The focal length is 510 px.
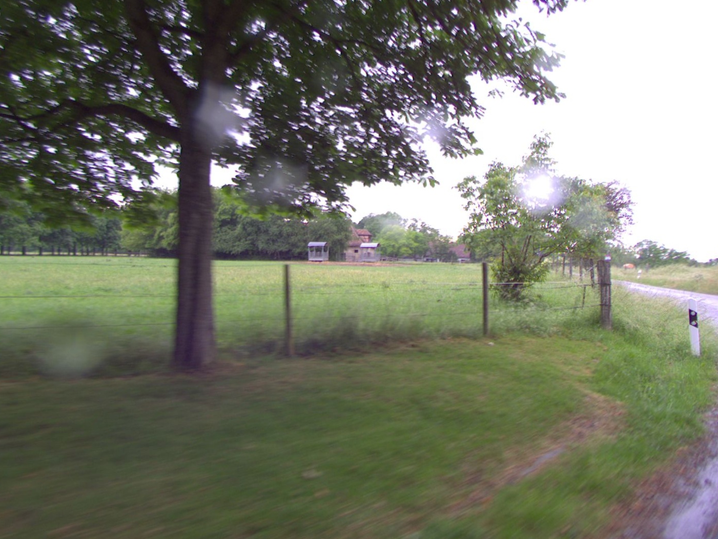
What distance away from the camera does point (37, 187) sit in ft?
28.7

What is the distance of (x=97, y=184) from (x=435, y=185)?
6137 millimetres

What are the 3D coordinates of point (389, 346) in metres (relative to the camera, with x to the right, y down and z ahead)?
(0.47, 1.17, 8.03)

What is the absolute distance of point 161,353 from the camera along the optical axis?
23.7 ft

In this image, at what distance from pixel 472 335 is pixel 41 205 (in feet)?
26.6

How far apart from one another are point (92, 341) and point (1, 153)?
3.66 m

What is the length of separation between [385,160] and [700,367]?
5837 millimetres

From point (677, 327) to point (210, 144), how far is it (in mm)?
9279

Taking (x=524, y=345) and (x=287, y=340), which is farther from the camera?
(x=524, y=345)

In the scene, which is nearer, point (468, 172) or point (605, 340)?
point (605, 340)

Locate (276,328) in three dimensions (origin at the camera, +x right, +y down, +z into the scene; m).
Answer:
(-1.33, 0.92, 8.15)

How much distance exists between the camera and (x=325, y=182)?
7.85 metres

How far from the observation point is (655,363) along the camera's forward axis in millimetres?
7951

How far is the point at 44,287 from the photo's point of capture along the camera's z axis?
1690cm

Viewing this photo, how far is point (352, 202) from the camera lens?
812 cm

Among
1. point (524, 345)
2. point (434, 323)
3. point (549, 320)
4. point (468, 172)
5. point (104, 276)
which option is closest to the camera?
point (524, 345)

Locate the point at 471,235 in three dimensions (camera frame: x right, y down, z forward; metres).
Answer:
(2.77, -0.82, 12.72)

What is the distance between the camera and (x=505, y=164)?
15467mm

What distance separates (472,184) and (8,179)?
1047 cm

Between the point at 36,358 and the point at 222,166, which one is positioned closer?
the point at 36,358

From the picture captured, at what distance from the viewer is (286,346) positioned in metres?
7.71

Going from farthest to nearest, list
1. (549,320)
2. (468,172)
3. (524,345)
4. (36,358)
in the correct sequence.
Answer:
1. (468,172)
2. (549,320)
3. (524,345)
4. (36,358)

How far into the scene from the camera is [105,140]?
27.3ft
